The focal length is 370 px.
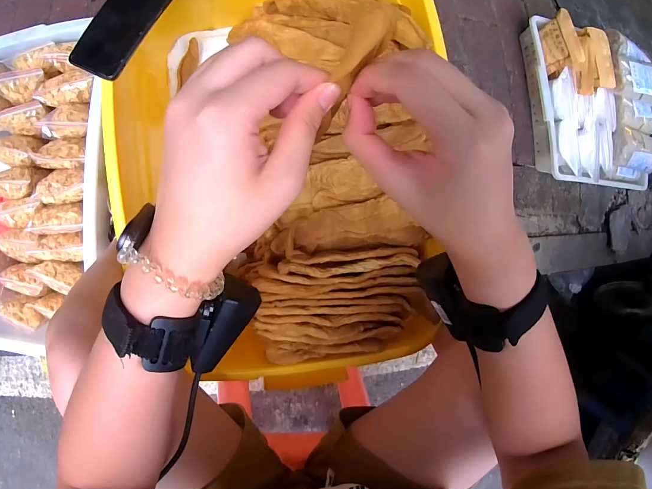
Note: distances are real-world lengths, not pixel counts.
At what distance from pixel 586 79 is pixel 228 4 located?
73.9 centimetres

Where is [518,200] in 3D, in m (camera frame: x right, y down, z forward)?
(0.462, -0.114, 0.785)

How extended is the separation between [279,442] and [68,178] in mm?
560

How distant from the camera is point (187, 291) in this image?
0.172m

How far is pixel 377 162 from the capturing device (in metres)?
0.181

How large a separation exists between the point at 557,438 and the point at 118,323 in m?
0.318

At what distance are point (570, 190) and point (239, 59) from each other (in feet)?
3.096

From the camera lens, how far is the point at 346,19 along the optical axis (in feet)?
1.440

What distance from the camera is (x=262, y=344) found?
0.472 meters

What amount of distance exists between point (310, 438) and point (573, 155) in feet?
2.538

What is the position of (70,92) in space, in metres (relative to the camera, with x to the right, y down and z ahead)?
(-0.417, -0.272, 0.465)

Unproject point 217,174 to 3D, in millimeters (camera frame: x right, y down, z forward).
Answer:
(-45, -30, 147)

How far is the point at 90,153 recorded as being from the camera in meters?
0.458

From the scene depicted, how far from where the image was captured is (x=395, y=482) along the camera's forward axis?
341 mm

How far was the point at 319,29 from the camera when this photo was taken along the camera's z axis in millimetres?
451

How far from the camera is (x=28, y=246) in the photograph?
492mm

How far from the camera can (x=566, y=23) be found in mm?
554
